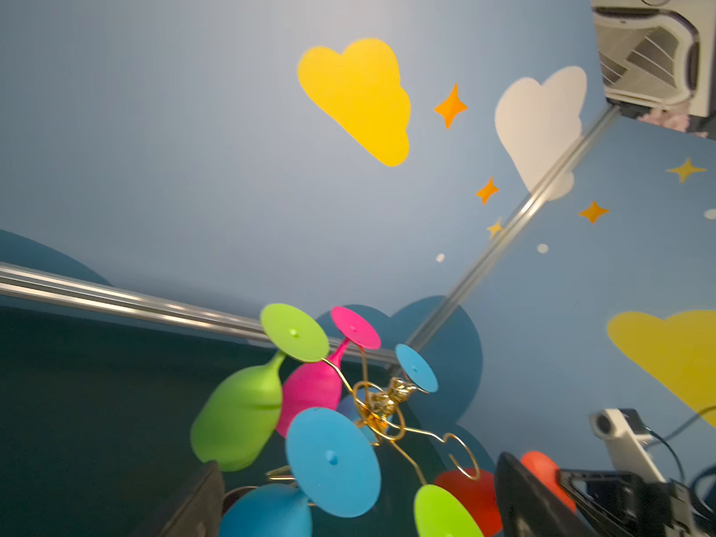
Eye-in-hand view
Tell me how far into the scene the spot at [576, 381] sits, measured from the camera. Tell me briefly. Measured from the camera, the spot at [576, 381] is 0.695 m away.
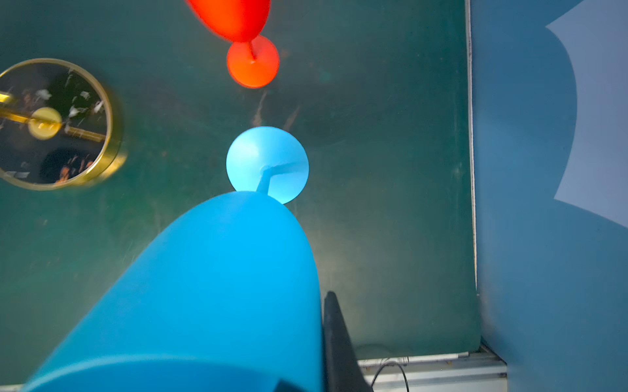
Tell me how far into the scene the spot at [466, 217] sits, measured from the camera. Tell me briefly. Measured from the camera, the spot at [466, 217] is 0.353 m away.
